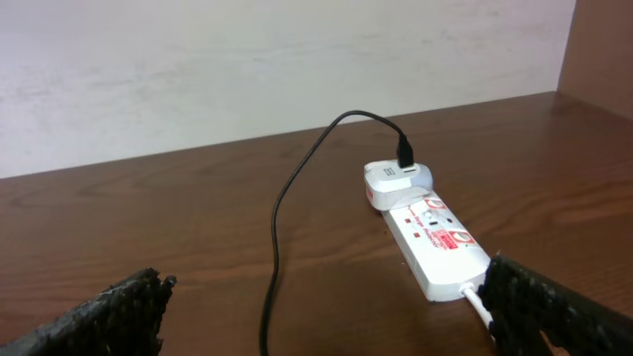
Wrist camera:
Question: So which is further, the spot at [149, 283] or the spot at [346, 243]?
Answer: spot at [346, 243]

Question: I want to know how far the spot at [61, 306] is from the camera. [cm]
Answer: 31.9

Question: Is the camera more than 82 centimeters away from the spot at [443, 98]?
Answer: No

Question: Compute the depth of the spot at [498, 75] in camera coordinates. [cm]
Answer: 61.9

